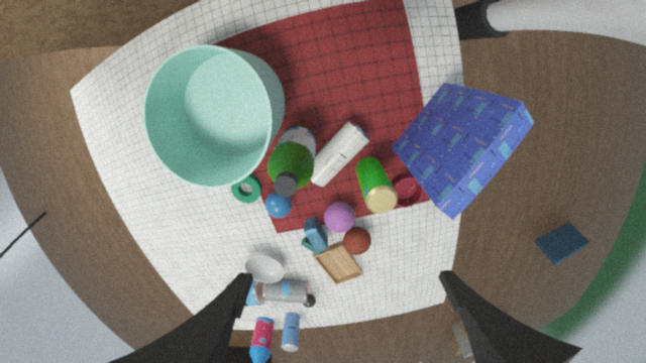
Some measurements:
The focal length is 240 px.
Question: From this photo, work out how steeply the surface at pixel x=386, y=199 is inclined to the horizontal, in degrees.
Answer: roughly 0 degrees

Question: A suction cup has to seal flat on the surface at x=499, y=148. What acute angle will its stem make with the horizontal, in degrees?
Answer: roughly 90 degrees

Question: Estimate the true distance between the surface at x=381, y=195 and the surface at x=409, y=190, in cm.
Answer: roughly 17.7 cm

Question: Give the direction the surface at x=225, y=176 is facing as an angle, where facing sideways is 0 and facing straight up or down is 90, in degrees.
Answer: roughly 0 degrees

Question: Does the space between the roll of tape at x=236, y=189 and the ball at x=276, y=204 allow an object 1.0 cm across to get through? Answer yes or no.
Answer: yes

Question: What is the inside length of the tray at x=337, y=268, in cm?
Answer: roughly 12.1 cm

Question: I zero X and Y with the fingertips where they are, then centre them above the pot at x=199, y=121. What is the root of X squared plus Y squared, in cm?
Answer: roughly 19.1 cm

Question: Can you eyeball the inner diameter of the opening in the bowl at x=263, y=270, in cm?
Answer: roughly 10.1 cm

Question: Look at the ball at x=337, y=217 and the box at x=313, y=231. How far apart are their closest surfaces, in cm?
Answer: roughly 2.3 cm

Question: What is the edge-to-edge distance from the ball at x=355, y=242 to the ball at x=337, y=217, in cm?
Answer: roughly 1.5 cm

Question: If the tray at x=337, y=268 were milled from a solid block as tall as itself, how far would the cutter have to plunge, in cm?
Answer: roughly 1.6 cm

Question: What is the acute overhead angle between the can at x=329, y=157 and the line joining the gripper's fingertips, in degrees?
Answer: roughly 48 degrees

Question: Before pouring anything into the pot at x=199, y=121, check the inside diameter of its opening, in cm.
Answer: roughly 21.4 cm

